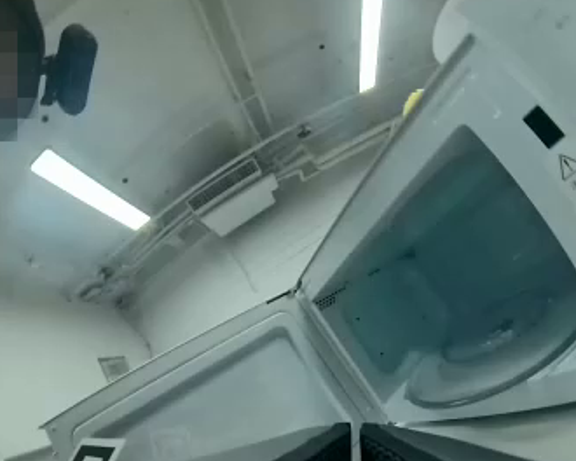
Of the pair the spot at (316, 72) and the spot at (466, 313), the one farther out is the spot at (316, 72).
Of the pair the spot at (217, 294) and the spot at (538, 261), the one farther out is the spot at (217, 294).
Of the pair the spot at (145, 234) and the spot at (257, 358), the one farther out is the spot at (145, 234).
As far as I can tell, the spot at (166, 133) is 9 feet from the camera.
The actual distance between the spot at (145, 234) and the spot at (466, 313) is close to 11 feet.
As the crow flies, the spot at (316, 72) to the spot at (217, 294) is 10 feet.
